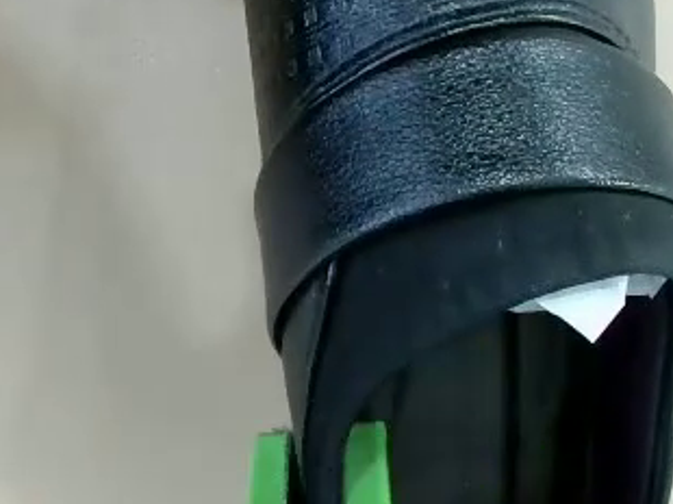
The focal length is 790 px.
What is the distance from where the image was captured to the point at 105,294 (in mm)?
190

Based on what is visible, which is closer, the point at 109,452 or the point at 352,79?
the point at 352,79

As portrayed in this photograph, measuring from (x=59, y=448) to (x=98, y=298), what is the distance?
0.154 feet

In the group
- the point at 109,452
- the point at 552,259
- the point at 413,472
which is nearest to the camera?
the point at 552,259

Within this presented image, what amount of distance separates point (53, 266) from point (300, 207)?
0.101 meters

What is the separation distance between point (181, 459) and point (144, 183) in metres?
0.077

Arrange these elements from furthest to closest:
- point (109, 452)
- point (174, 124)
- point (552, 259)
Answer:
1. point (109, 452)
2. point (174, 124)
3. point (552, 259)

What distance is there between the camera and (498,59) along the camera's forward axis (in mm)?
101

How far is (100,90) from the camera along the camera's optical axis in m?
0.175

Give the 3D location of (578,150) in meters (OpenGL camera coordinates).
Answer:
(0.031, 0.013, -0.097)

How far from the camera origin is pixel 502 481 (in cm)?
14.7

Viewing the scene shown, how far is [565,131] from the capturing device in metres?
0.098

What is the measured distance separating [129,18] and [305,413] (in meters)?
0.107

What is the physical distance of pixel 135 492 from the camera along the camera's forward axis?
20.9 centimetres

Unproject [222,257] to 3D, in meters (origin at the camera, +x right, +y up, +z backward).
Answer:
(-0.028, -0.001, -0.191)

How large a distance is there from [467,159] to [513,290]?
0.68 inches

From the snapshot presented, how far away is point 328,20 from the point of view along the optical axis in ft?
0.369

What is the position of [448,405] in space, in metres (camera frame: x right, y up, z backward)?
(0.021, -0.028, -0.144)

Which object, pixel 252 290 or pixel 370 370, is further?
pixel 252 290

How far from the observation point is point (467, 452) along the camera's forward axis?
0.146m

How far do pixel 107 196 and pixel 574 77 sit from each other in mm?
119

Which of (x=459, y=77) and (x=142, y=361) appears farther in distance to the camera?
(x=142, y=361)

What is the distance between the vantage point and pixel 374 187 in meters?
0.101
